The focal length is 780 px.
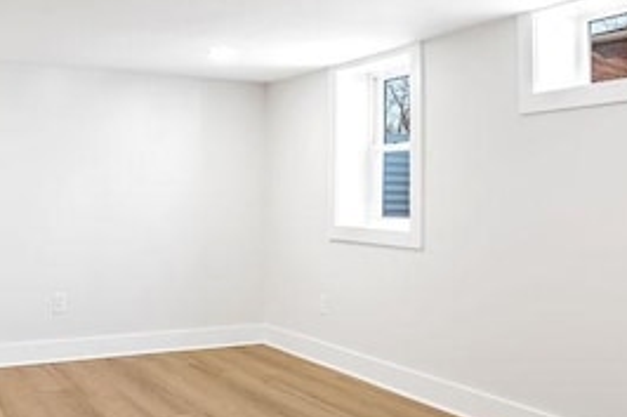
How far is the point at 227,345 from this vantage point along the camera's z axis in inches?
246

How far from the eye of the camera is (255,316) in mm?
6447

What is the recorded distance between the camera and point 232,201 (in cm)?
631

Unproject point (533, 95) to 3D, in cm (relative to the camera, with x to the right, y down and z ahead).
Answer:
(109, -57, 400)

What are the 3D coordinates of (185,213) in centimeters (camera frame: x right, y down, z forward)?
(-103, 3, 609)

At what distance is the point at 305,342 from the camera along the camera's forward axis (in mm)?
5911

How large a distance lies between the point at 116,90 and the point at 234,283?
5.95 feet

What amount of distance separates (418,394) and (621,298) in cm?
153

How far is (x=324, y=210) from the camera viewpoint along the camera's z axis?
5.74m

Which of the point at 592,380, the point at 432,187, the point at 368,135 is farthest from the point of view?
the point at 368,135

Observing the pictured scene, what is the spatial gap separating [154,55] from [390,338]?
2407mm

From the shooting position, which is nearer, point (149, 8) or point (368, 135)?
point (149, 8)

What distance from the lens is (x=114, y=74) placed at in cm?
578

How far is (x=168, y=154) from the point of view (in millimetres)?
6000

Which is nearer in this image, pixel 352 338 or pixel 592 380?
pixel 592 380

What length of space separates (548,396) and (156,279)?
10.3ft

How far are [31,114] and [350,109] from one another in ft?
7.50

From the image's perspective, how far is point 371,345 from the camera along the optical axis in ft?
17.0

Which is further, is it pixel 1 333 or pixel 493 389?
pixel 1 333

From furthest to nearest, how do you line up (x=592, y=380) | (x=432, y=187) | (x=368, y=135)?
(x=368, y=135)
(x=432, y=187)
(x=592, y=380)

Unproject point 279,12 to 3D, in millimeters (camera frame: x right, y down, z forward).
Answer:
(-185, -1004, 3971)

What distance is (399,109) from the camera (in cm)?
555

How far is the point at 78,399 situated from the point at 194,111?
8.19ft
